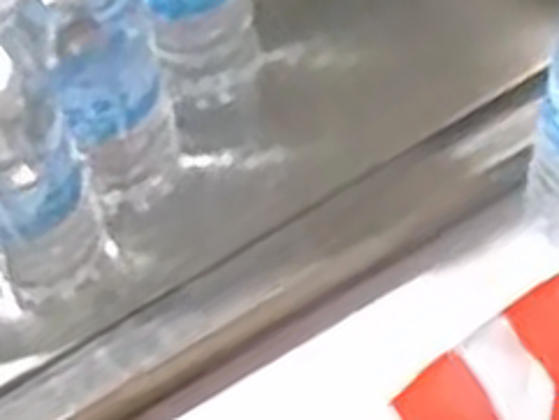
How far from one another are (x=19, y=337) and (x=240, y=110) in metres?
0.173

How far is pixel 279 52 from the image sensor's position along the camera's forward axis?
0.861 m

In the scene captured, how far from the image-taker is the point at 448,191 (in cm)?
82.5

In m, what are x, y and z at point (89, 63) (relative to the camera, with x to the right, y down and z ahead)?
(-0.084, -0.065, 0.703)

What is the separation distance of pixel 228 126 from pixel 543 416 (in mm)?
334

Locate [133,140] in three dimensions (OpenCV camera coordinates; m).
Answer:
(-0.069, -0.033, 0.748)

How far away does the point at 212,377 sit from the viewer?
2.711 feet

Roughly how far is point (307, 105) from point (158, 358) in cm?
17.9

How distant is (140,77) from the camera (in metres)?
0.725

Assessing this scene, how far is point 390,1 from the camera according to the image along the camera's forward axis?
0.909 m

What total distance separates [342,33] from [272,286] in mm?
175

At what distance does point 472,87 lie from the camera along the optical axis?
2.862 ft

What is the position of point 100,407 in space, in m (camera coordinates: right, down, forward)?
(-0.089, 0.098, 0.784)

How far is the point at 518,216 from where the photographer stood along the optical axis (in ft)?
2.778

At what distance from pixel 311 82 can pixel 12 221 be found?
23.5 centimetres

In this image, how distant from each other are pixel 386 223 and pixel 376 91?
110 mm

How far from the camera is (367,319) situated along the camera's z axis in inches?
32.86

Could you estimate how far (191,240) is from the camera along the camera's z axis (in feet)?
2.703
